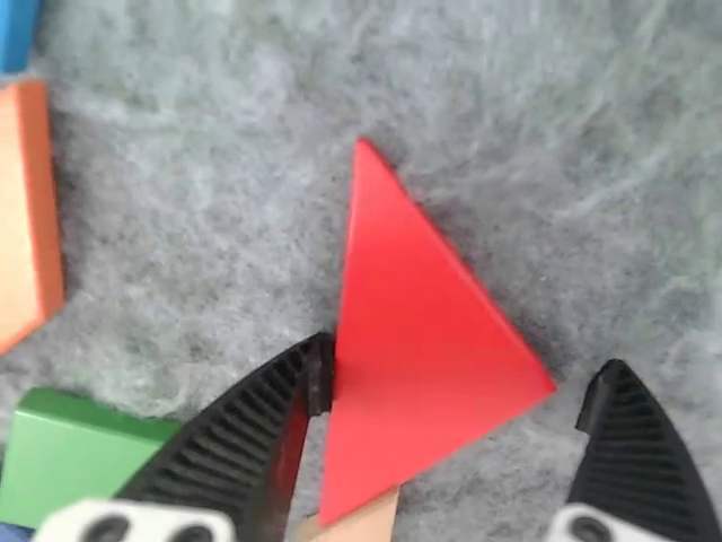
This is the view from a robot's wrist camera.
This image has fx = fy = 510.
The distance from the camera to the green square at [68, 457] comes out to 0.119 m.
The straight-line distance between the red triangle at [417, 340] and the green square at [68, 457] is 0.086 m.
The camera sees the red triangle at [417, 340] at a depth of 0.107 m.
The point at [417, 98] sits 0.099 m from the camera.
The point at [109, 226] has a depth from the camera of 0.109 m.
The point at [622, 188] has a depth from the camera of 0.105 m.
